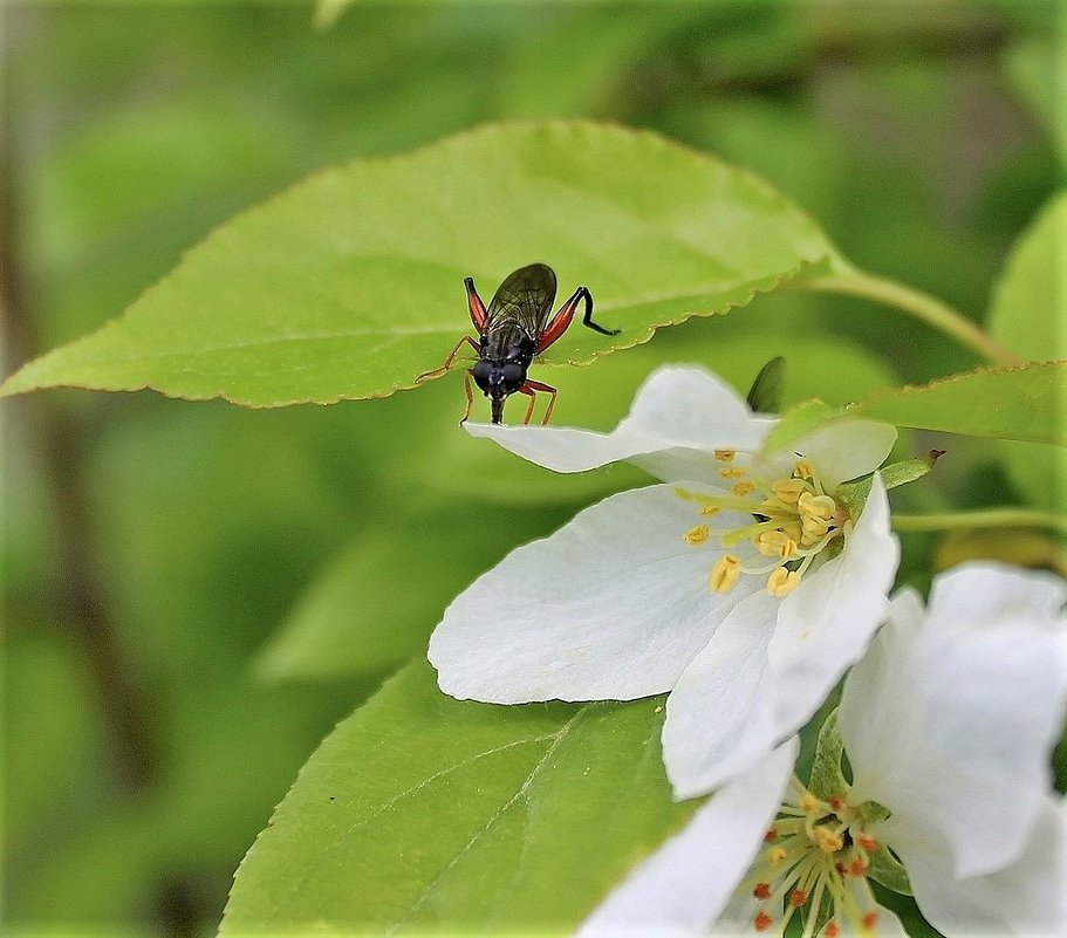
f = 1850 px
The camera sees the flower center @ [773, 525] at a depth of 10.8 centimeters.
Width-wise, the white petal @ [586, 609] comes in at 1.0 centimeters.
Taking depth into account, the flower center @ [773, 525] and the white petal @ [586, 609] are 1.2 centimeters apart.
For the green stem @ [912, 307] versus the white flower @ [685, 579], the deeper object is the green stem.
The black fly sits 11.9 centimeters from the camera.
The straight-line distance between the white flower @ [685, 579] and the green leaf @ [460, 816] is 2.0 centimeters.
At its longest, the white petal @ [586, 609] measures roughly 1.9 centimeters.
